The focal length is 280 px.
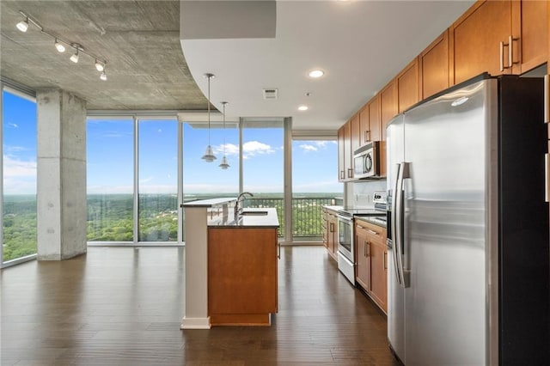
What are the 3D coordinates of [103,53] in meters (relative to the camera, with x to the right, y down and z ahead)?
(-2.20, -1.66, 3.64)

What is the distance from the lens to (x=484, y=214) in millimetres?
1289

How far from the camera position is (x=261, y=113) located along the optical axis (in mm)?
5199

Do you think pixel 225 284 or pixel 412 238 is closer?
pixel 412 238

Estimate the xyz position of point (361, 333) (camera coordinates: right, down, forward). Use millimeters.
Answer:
(739, 1291, 2432)

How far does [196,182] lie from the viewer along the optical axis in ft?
19.9

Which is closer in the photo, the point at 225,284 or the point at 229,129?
the point at 225,284

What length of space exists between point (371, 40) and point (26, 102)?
5.78 metres

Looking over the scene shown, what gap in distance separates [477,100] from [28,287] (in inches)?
194

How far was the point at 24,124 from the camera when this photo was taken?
4.95m

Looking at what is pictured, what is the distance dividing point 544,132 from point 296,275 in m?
3.27

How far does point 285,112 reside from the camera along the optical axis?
16.4 ft

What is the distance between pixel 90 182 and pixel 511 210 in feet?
22.6

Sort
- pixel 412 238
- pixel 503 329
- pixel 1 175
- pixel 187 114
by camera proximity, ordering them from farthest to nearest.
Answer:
pixel 187 114 → pixel 1 175 → pixel 412 238 → pixel 503 329

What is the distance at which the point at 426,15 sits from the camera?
6.86 feet

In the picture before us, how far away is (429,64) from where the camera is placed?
100 inches

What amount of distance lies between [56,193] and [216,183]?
9.15 ft

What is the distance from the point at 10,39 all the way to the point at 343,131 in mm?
5135

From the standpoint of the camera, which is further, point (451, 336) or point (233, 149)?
point (233, 149)

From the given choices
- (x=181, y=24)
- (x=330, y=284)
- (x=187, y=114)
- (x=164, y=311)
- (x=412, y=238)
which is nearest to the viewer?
(x=412, y=238)

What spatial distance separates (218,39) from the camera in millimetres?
2443

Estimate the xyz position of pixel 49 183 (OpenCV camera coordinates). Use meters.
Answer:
(-3.92, 0.01, 4.94)

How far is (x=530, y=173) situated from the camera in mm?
1279
